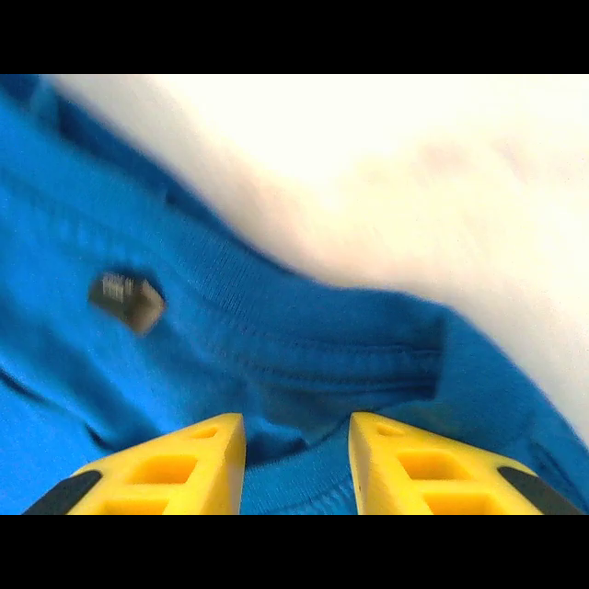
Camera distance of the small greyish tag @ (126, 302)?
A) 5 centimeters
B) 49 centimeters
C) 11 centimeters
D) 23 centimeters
C
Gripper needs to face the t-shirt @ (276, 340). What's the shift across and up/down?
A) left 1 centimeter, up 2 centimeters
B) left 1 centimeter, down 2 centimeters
A
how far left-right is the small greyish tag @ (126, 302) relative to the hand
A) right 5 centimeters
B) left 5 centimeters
B
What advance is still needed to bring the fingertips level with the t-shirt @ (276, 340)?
1 centimeter
